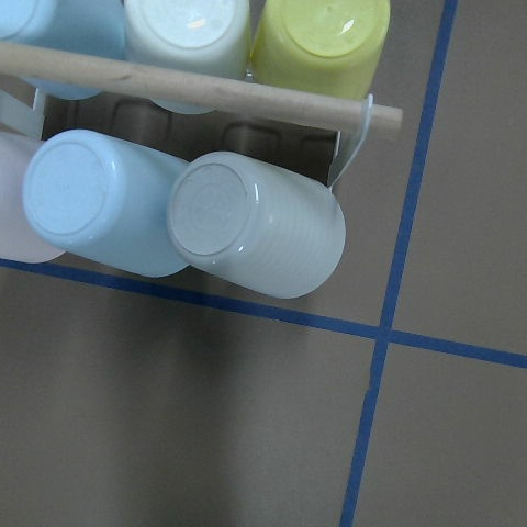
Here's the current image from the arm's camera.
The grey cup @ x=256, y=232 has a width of 2.4 inches.
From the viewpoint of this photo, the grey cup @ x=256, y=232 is 9.0 inches away.
